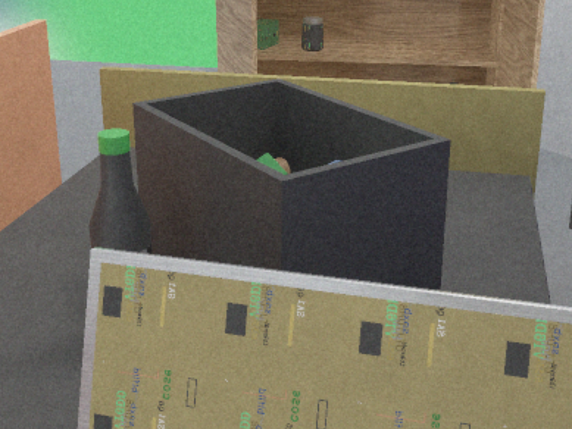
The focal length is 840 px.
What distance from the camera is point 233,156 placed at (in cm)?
77.1

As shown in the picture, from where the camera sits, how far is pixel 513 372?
52.8cm

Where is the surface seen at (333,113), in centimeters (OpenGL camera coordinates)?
(5.3, 11.5, -94.6)

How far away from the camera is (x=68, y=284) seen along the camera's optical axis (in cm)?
100.7

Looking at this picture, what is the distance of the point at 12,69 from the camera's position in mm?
1348

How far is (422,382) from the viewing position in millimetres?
543

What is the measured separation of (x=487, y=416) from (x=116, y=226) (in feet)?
1.357

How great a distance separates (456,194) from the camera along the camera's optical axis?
1.270m

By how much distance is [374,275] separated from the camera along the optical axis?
2.671 feet

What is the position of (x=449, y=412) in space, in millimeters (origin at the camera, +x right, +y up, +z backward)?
(103, -125, -540)

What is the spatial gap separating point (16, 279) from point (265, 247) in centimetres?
40.5

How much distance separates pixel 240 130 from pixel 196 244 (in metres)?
0.199

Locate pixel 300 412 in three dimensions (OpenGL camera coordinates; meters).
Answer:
(0.010, -0.131, -0.565)

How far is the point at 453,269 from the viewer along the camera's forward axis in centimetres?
104.2

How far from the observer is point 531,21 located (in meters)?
2.086
